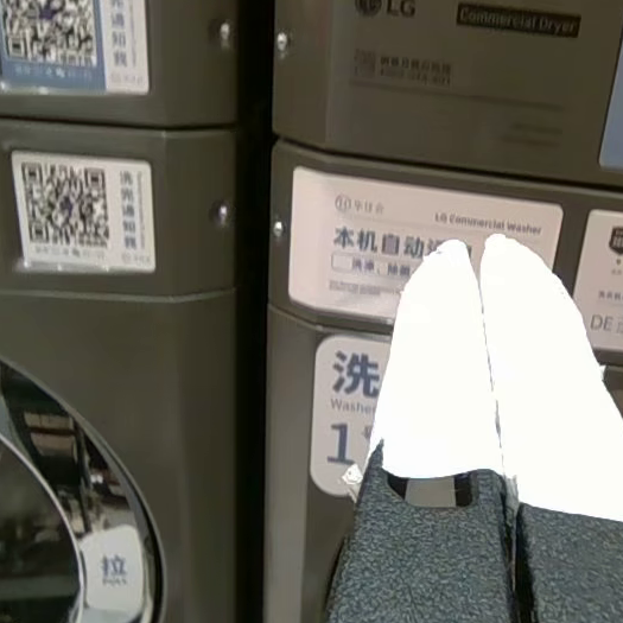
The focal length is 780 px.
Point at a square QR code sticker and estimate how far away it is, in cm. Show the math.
Position in the image: (81, 195)
Edge pixels: (18, 210), (154, 212)
Size in the image = √((154 - 18)² + (212 - 210)²) = 136 px
True size ≈ 9.8 cm
Depth = focal length × true size / size in the image = 780 × 9.8 / 136 = 56.2 cm
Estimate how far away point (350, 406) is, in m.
0.611
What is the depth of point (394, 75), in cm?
50.4
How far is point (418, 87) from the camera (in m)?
0.505
